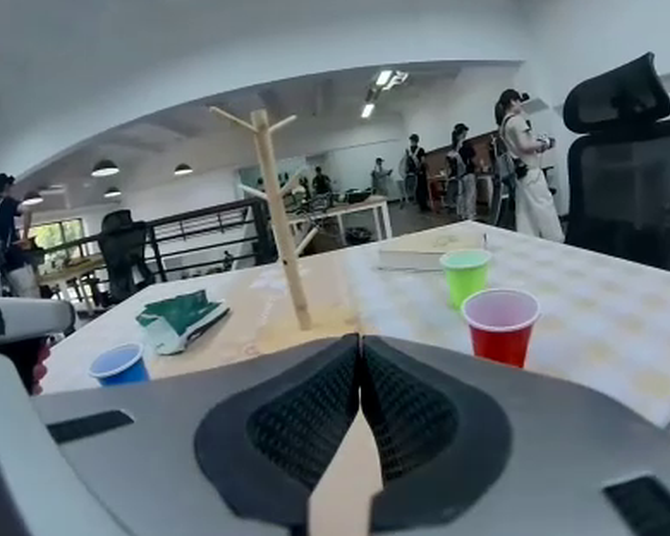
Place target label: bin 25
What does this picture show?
A gripper points at a table holding a branched wooden stand, a few colored cups and a crumpled green and white bag, in a large room with several people in the background.
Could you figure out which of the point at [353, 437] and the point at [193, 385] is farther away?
point at [353, 437]
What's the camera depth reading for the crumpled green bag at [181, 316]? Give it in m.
0.420
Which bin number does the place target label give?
Bin 25
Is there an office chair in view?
Yes, there is.
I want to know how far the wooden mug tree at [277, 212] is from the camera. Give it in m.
0.354
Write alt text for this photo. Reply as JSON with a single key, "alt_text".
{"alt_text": "View over a gripper of a table with a wooden stand, plastic cups and a crumpled bag, with people in the room behind"}
